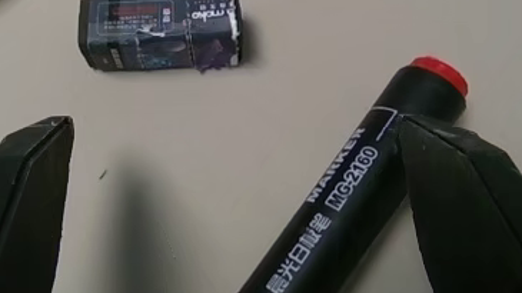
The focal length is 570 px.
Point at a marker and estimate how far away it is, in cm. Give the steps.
Pixel: (358, 196)
Edge pixels: (307, 198), (371, 243)
Size in the image = √((371 − 307)² + (243 − 198)²) = 78 px
True size ≈ 1.7 cm
Distance from the camera = focal length × true size ÷ size in the image = 570 × 1.7 ÷ 78 = 12.4 cm
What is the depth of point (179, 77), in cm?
15.4
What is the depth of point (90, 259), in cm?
13.5
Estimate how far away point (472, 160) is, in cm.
9.3
